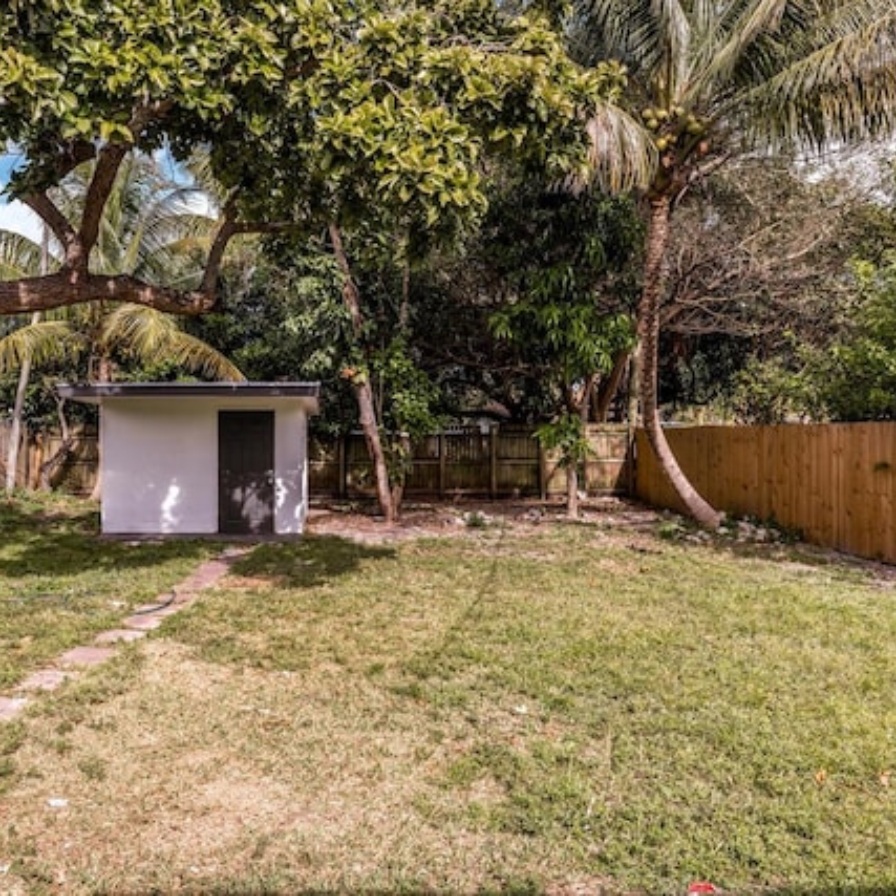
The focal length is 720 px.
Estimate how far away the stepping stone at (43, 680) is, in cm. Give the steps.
Opposite edges: (19, 683), (67, 677)
True size ≈ 26.8 cm
Size in pixels = √((67 - 19)² + (683 - 677)²) = 48 px
Depth = focal length · true size / size in pixels = 720 · 26.8 / 48 = 402.0 cm
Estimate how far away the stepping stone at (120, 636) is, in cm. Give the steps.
Opposite edges: (96, 637), (146, 634)
True size ≈ 34.7 cm
Size in pixels = √((146 - 96)² + (637 - 634)²) = 50 px
Depth = focal length · true size / size in pixels = 720 · 34.7 / 50 = 499.7 cm
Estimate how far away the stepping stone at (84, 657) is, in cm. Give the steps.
Opposite edges: (61, 657), (115, 654)
True size ≈ 34.3 cm
Size in pixels = √((115 - 61)² + (657 - 654)²) = 54 px
Depth = focal length · true size / size in pixels = 720 · 34.3 / 54 = 457.3 cm
